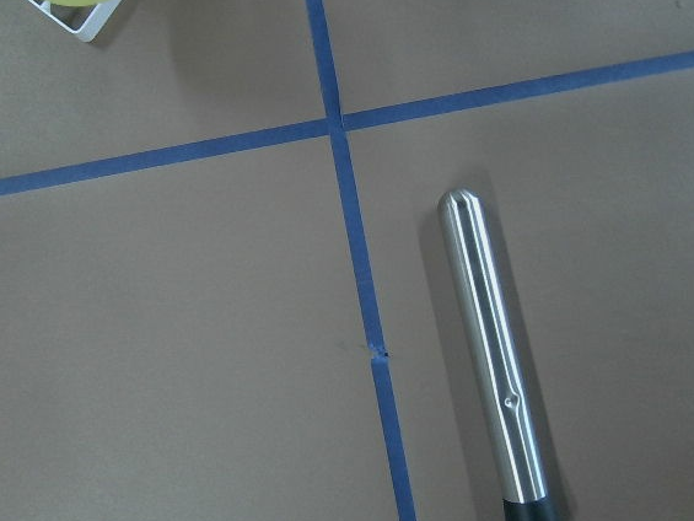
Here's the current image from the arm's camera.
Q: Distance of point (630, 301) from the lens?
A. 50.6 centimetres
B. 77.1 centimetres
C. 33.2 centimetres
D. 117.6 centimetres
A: C. 33.2 centimetres
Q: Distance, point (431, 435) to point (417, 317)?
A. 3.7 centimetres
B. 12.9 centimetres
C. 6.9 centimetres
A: C. 6.9 centimetres
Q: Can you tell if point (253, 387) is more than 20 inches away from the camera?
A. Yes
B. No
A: B. No
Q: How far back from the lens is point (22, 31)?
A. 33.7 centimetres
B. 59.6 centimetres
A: A. 33.7 centimetres
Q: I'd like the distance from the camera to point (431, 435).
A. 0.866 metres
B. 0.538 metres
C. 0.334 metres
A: C. 0.334 metres
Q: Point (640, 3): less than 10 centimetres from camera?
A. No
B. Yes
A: A. No
